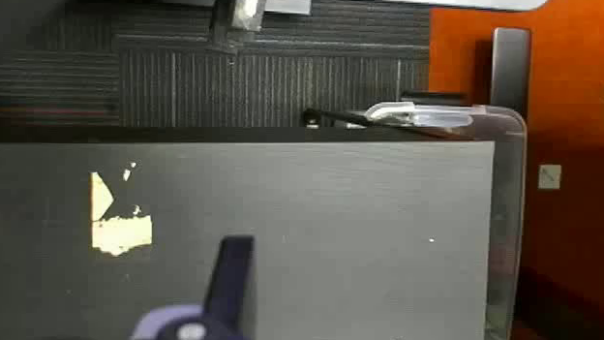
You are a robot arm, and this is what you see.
In camera coordinates, the spot at pixel (x=318, y=130) has a depth of 0.69 m.
From the spot at pixel (x=194, y=119) to the spot at pixel (x=558, y=237) it is 0.88 m.
The spot at pixel (x=100, y=293) appears at a camera distance of 0.62 m.
The estimated distance from the spot at pixel (x=525, y=74) to the spot at pixel (x=76, y=204) is 1.15 m.
As far as I can tell, the spot at pixel (x=76, y=204) is 0.61 m from the camera.
